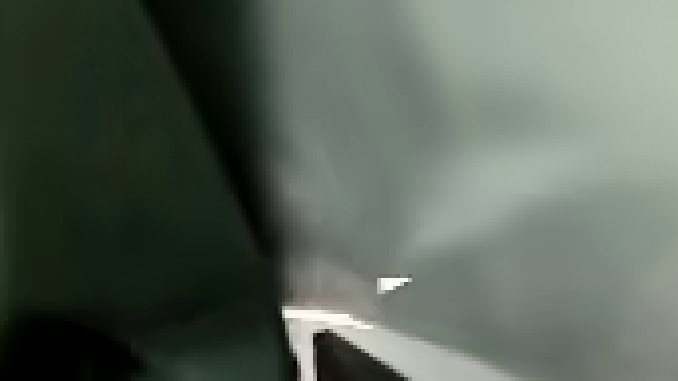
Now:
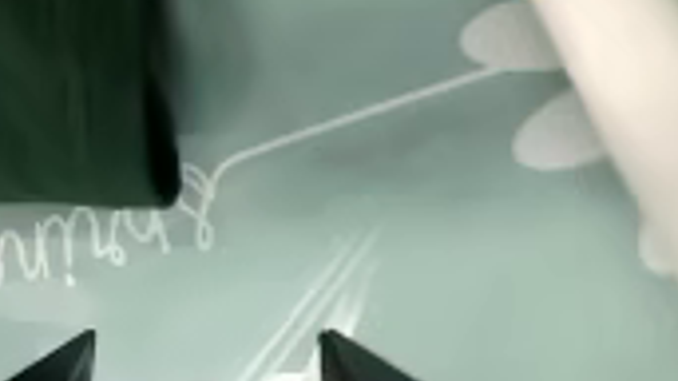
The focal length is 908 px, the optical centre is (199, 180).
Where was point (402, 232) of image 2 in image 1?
out of view
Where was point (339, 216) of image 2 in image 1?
out of view
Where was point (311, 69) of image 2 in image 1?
out of view
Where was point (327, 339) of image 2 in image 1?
on the gripper
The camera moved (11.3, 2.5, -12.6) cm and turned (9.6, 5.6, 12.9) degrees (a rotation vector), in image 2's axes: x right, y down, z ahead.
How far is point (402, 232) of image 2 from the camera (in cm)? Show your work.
In image 1: out of view, so can't triangulate
Depth by eye ≈ 19.7 cm
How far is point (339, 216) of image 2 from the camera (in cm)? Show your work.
In image 1: out of view, so can't triangulate
Depth by eye ≈ 20.2 cm
